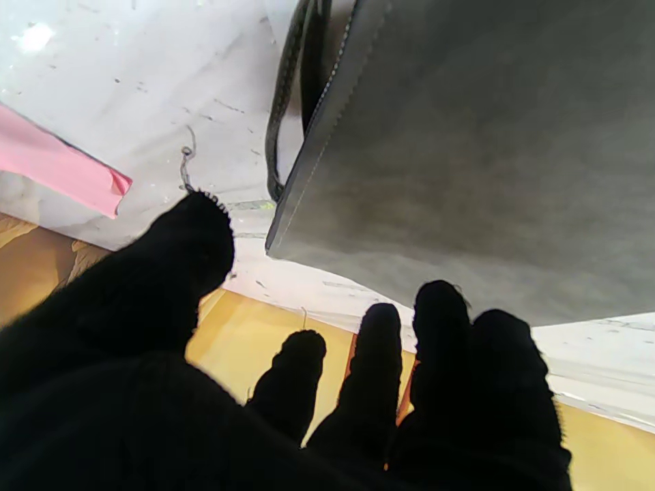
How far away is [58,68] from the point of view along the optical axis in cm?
17.9

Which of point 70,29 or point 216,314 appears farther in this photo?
point 216,314

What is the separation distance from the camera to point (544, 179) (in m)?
0.125

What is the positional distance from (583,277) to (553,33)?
120 millimetres

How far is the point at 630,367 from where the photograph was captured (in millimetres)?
276

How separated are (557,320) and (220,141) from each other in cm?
20.6

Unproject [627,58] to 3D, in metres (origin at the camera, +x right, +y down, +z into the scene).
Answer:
(0.068, -0.042, 0.085)

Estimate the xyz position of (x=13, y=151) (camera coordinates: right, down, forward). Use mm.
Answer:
(-270, -80, 309)

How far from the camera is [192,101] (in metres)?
0.166

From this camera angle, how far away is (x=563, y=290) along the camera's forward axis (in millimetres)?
180

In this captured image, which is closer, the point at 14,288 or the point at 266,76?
the point at 266,76

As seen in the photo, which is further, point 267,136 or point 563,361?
point 563,361

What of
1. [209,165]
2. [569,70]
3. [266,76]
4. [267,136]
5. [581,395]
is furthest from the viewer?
[581,395]

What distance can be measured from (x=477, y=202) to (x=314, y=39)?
8.3 centimetres

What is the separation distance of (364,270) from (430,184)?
10.9cm

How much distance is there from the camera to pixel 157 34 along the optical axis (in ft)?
0.448

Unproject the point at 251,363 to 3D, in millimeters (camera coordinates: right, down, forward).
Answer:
(-111, 171, 536)

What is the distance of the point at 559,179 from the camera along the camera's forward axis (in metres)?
0.123

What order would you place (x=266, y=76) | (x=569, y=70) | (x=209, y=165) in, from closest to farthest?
(x=569, y=70) → (x=266, y=76) → (x=209, y=165)

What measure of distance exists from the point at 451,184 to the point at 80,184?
0.319m

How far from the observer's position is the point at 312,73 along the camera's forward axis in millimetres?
126

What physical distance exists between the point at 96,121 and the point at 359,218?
0.543ft

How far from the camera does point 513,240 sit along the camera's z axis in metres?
0.160
